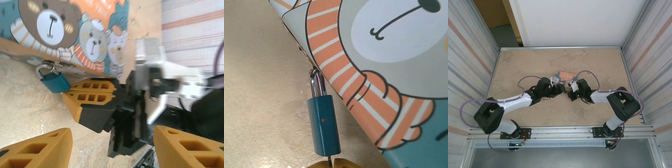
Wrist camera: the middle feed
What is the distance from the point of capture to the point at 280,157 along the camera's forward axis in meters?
0.12

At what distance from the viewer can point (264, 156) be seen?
0.12 metres

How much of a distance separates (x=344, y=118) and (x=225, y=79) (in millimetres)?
105

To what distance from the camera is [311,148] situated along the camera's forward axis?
0.12 metres

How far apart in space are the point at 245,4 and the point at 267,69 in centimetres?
7.6

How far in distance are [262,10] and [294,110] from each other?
9.7cm

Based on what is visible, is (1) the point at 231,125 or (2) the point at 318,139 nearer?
(2) the point at 318,139

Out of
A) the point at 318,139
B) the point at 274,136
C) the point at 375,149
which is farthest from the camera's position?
the point at 274,136

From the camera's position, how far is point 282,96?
0.448 ft

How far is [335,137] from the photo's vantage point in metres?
0.08

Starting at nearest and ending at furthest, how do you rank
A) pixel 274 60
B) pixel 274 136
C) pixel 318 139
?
1. pixel 318 139
2. pixel 274 136
3. pixel 274 60

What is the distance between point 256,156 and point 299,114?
0.04 m

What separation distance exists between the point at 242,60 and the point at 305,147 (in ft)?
0.30

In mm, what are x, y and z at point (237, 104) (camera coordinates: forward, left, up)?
(148, 73, -15)

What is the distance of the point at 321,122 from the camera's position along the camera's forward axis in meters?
0.08

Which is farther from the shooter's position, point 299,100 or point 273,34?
point 273,34

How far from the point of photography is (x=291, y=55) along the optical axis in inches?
5.75

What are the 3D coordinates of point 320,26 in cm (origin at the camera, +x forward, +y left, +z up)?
(6.6, 0.5, 1.8)

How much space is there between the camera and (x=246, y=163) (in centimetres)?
12.8

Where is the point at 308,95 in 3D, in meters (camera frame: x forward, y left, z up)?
(0.130, 0.018, -0.007)

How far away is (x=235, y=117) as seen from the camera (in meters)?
0.14

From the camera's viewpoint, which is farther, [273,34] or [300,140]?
[273,34]
